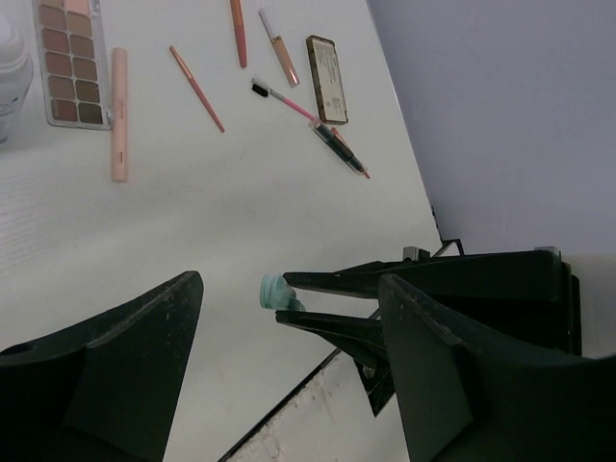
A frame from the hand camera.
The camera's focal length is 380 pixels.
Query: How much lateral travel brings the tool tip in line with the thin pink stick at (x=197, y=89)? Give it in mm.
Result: 115 millimetres to the left
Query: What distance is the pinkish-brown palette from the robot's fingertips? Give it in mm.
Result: 322 millimetres
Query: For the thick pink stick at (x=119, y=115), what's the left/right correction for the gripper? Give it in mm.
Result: 170 millimetres to the left
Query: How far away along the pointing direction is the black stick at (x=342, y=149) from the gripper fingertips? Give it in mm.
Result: 376 millimetres
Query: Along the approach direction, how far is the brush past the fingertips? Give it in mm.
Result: 386 millimetres
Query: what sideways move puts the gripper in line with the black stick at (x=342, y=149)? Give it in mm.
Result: 60 millimetres to the right
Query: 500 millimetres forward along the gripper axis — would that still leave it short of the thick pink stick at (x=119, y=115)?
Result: no
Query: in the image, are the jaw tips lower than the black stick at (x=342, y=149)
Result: yes
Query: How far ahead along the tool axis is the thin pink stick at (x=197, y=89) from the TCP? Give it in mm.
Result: 308 millimetres
